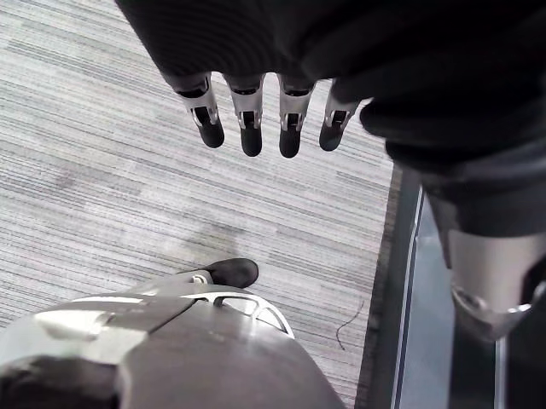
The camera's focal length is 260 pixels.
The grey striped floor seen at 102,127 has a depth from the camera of five hundred seventy-four millimetres.
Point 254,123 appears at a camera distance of one hundred fifty-nine millimetres.
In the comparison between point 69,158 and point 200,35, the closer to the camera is point 200,35.
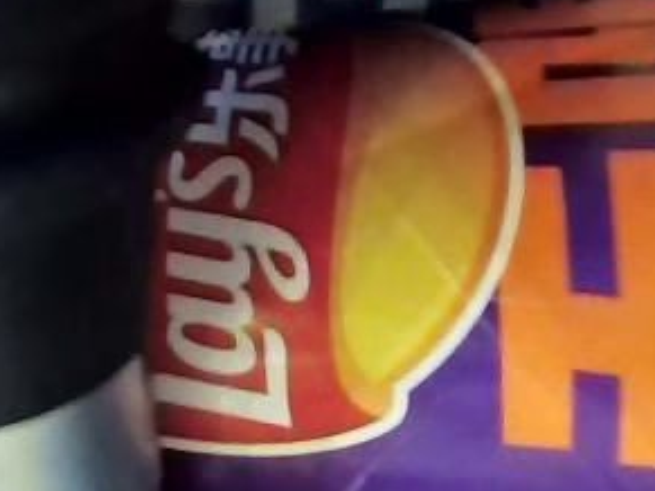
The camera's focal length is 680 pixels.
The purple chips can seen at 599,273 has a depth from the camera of seventy-six millimetres.
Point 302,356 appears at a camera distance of seventy-six millimetres.
